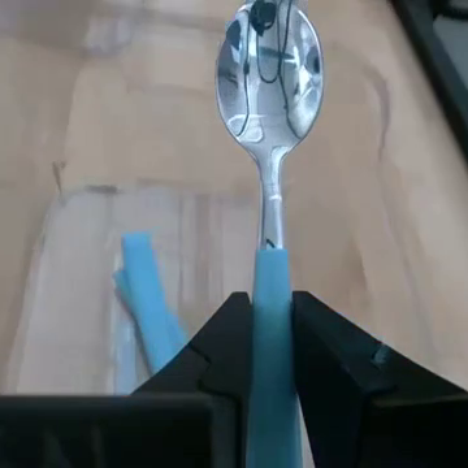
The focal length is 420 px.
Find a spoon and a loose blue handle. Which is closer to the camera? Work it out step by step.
Spoon: at (271, 91), depth ≈ 11.3 cm
Loose blue handle: at (150, 312), depth ≈ 20.7 cm
Depths: 11.3 < 20.7
Answer: spoon
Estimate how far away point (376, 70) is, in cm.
37.8
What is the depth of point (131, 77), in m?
0.312
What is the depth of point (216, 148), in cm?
28.8
